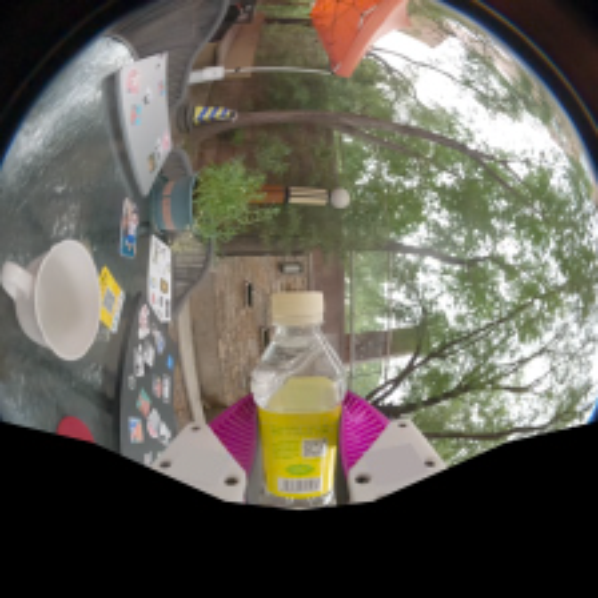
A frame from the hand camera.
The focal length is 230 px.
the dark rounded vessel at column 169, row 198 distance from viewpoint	17.1 in
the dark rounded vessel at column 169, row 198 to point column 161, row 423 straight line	20.5 in
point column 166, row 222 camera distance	17.7 in
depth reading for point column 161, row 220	17.5 in
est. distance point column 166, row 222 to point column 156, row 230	1.7 in
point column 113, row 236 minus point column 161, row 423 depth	-5.0 in
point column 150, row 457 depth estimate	12.2 in
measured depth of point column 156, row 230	18.3 in
